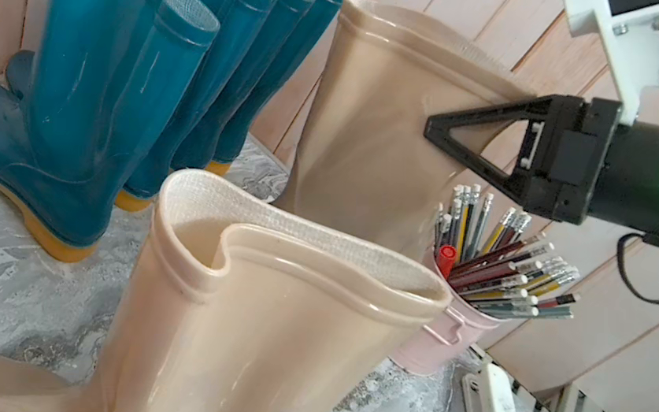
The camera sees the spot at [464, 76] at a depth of 15.7 inches.
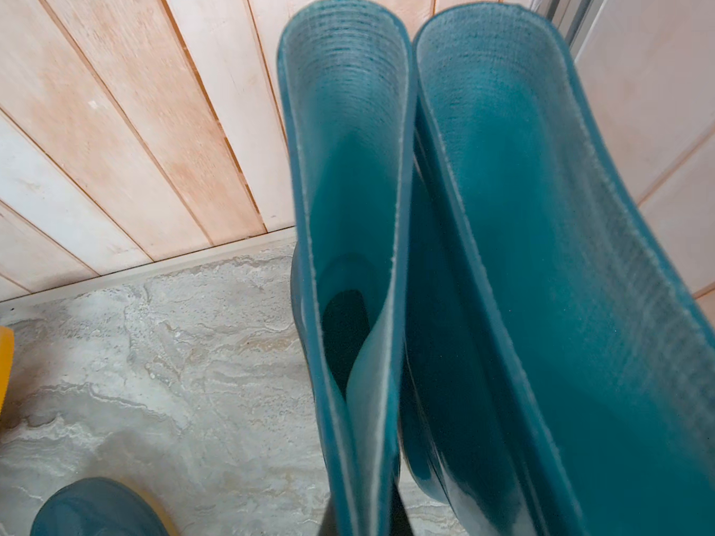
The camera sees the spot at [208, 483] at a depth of 11.8 inches.
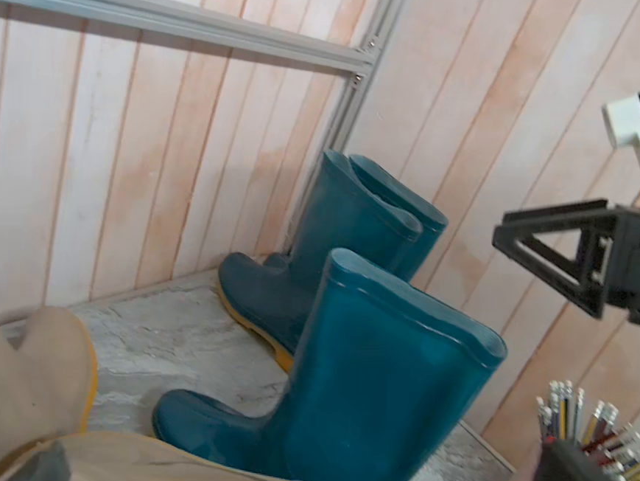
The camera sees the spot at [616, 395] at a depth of 28.4 inches.
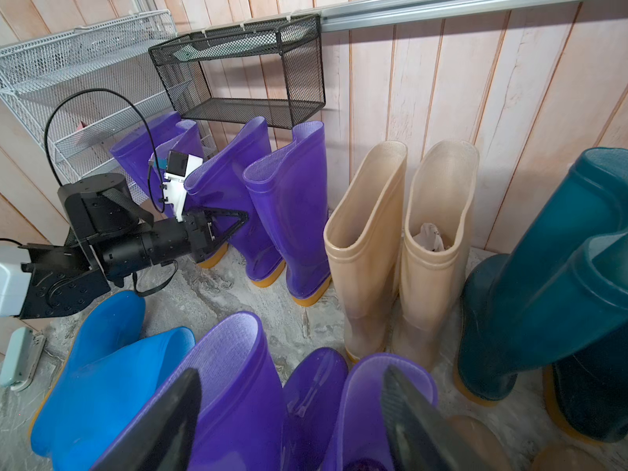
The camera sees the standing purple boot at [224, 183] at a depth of 14.5 inches.
